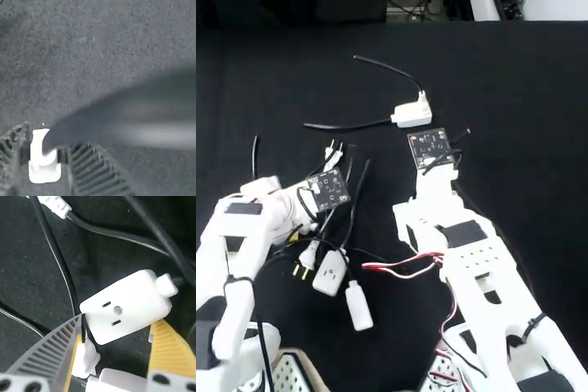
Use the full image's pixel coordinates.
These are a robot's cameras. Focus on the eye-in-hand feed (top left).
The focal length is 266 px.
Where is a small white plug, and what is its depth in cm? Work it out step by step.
Location: (41, 165)
Endpoints: (30, 156), (57, 155)
Apparent size = sqrt((57 - 30)^2 + (156 - 155)^2) = 27 px
Physical size: about 1.2 cm
Depth = focal length * physical size / apparent size = 266 * 1.2 / 27 = 11.8 cm
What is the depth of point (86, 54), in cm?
16.7
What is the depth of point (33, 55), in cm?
16.9
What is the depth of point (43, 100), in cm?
16.7
